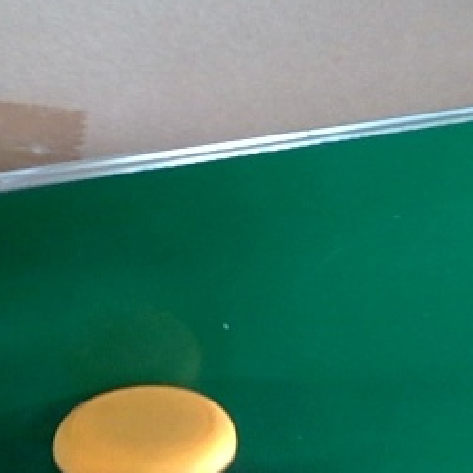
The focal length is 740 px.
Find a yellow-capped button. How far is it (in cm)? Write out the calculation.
Location: (142, 443)
Edges: (54, 445), (235, 445)
Span in pixels = 235 − 54 = 181 px
Real span ≈ 3.9 cm
Distance = focal length × real span / span in pixels = 740 × 3.9 / 181 = 15.9 cm
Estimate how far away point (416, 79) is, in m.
0.229
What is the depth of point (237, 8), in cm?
21.7
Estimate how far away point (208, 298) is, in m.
0.167
